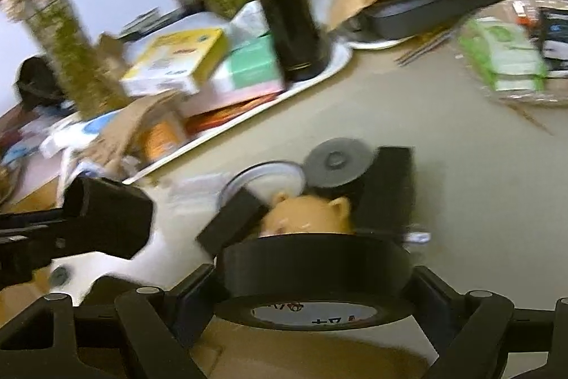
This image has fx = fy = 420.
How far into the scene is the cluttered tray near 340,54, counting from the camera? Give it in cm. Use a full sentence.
The cluttered tray near 340,54 lies at roughly 54.0 centimetres from the camera.
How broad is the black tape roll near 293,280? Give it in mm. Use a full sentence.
A gripper closing on the black tape roll near 293,280 needs an opening of about 53 millimetres.
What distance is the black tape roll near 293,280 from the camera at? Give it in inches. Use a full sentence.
Seen from the camera, the black tape roll near 293,280 lies at a depth of 4.2 inches.
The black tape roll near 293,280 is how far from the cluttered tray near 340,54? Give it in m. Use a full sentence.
Measured in 3D, the distance from the cluttered tray near 340,54 to the black tape roll near 293,280 is 0.472 metres.
